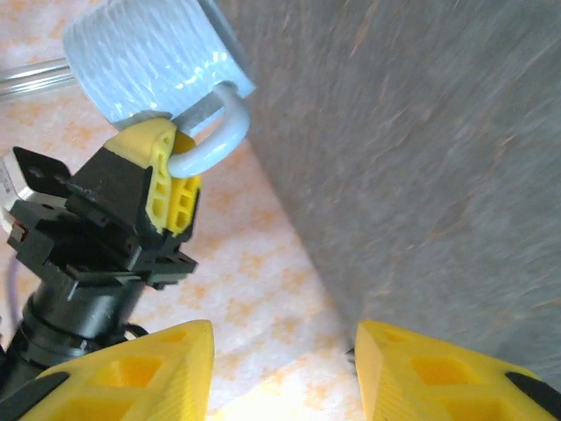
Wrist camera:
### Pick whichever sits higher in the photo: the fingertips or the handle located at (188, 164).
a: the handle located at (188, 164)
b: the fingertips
a

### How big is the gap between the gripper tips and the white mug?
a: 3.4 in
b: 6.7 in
b

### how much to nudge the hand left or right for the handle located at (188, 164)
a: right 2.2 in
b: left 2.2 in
b

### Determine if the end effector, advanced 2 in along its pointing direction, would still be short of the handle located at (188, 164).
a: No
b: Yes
b

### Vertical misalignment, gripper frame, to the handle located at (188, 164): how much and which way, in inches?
Up 0.3 in

